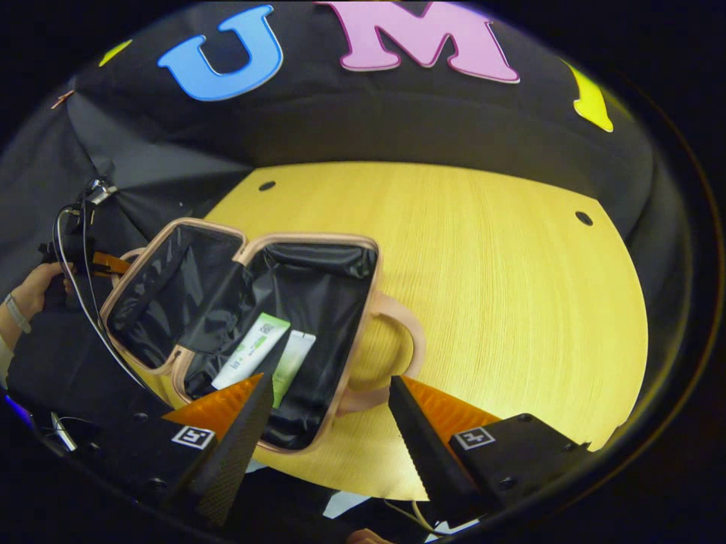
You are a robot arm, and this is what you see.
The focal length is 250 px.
Determine the distance from the surface at <501, 335> to the round yellow wooden table at <483, 287>.
Answer:
The segment joining the surface at <501, 335> and the round yellow wooden table at <483, 287> has a length of 9.5 centimetres.
Is the camera more than 50 centimetres away from the small pale pink hard-shell suitcase at <370, 302>? Reply YES or NO.
Answer:
NO
The round yellow wooden table at <483, 287> or the surface at <501, 335>, farther from camera?
Answer:
From the camera's viewpoint, the farther of the round yellow wooden table at <483, 287> and the surface at <501, 335> is the round yellow wooden table at <483, 287>.
From this vantage point, how far off is the surface at <342, 183>?
Answer:
The surface at <342, 183> has a depth from the camera of 58.6 centimetres.
Please report the distance between the lens and the surface at <183, 190>.
Answer:
From the lens, the surface at <183, 190> is about 61.0 centimetres away.
Please report the distance between the lens and the surface at <254, 188>.
Answer:
Seen from the camera, the surface at <254, 188> lies at a depth of 65.5 centimetres.
Which is closer to where the photo was taken from, the surface at <302, 115> or the surface at <277, 431>?
Answer:
Measured from the camera, the closer of the surface at <302, 115> and the surface at <277, 431> is the surface at <277, 431>.
depth from camera for the surface at <464, 248>
Answer:
The depth at the surface at <464, 248> is 41.6 centimetres.
